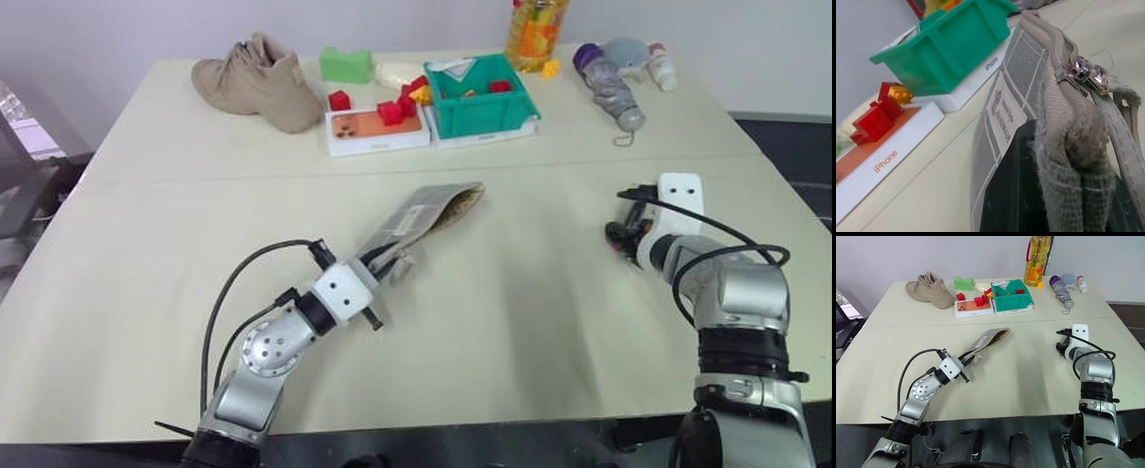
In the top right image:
(1) What's the camera depth reading for pixel (1060, 113)?
A: 4.2 cm B: 6.3 cm
Solution: B
(2) Pixel (920, 182) to pixel (906, 189), how far? (in centimetres)
Solution: 1.7 cm
(3) Please tell me the depth of pixel (920, 182) as seen from the camera.
A: 27.3 cm B: 15.4 cm C: 48.4 cm
Solution: A
(4) Depth reading at pixel (859, 195)?
A: 21.0 cm B: 14.4 cm C: 45.2 cm D: 30.8 cm
Solution: D
(5) the camera and pixel (888, 174) less than 80 cm apart?
A: Yes B: No
Solution: A
(6) Give me the range from the camera to pixel (915, 149).
A: 55.5 cm B: 34.5 cm
Solution: B
(7) Which one is deeper in the image, pixel (906, 189) or pixel (1035, 77)?
A: pixel (906, 189) B: pixel (1035, 77)
Solution: A
(8) How far does pixel (888, 174) sit from pixel (915, 149)?
A: 2.7 cm B: 3.9 cm C: 5.8 cm
Solution: B
